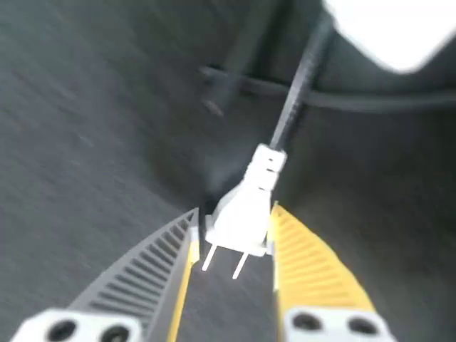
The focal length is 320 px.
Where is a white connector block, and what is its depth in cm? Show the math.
Pixel: (238, 224)
Opposite edges: (218, 204), (269, 215)
Size in pixels = sqrt((269 - 218)**2 + (215 - 204)**2) = 52 px
Actual size ~ 1.7 cm
Depth = focal length * actual size / size in pixels = 320 * 1.7 / 52 = 10.5 cm
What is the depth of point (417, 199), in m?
0.115
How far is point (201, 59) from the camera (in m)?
0.092
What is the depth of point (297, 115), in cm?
10.0
